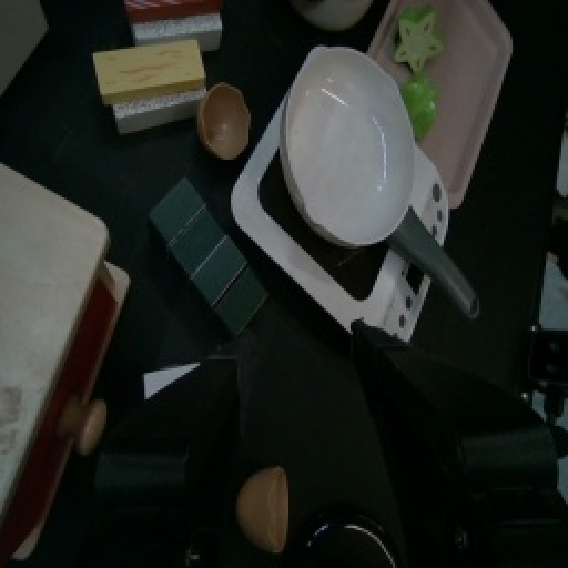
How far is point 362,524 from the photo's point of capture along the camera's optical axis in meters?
0.276

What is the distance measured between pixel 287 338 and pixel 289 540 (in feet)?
0.391

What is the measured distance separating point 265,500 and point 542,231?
0.419m

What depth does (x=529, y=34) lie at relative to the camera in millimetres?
472

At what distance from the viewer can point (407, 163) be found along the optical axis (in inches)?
11.42

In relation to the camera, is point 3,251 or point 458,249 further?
point 458,249

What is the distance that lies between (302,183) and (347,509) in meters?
0.199

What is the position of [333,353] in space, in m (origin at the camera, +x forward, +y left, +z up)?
(0.303, -0.043, -0.043)

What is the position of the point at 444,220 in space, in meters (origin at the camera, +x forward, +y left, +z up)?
(0.342, -0.158, 0.050)

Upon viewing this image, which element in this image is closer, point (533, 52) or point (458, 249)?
point (458, 249)

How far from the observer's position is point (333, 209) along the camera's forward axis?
0.876 feet

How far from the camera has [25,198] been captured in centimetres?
14.9

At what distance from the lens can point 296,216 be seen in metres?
0.276

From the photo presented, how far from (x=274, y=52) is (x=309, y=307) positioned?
186 mm

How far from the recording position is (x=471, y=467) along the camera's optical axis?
0.070 m

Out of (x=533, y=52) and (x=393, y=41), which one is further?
(x=533, y=52)

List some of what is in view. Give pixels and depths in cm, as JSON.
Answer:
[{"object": "white scale", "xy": [296, 227], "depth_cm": 27.5}, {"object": "white pan", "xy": [351, 151], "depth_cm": 28.6}]

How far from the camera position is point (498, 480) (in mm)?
71
